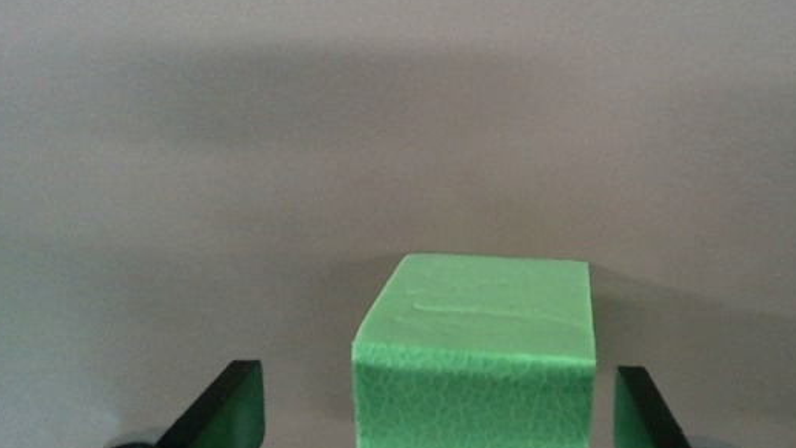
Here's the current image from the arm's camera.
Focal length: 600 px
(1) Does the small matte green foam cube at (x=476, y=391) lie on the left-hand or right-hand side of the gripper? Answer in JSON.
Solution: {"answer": "right"}
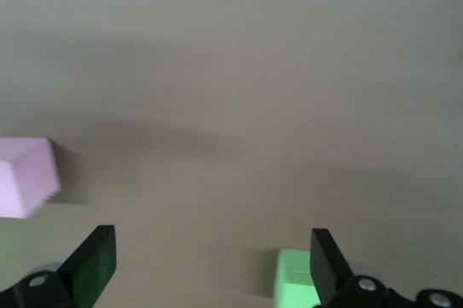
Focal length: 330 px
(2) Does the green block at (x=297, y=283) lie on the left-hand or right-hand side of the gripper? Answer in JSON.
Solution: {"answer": "right"}
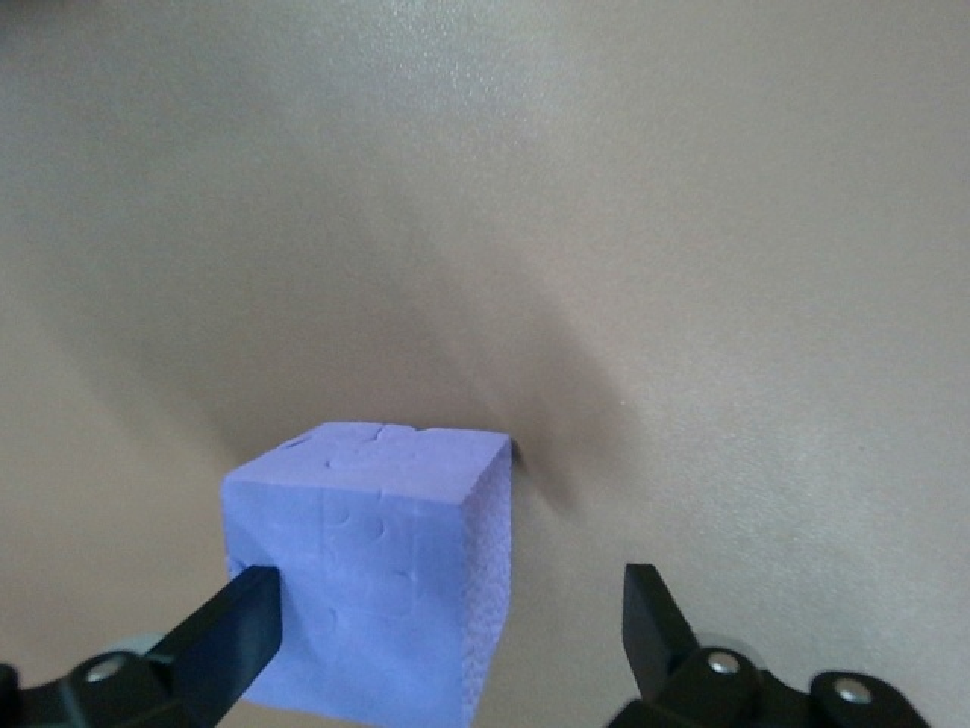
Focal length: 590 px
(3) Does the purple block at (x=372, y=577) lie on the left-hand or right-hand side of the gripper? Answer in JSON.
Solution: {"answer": "left"}
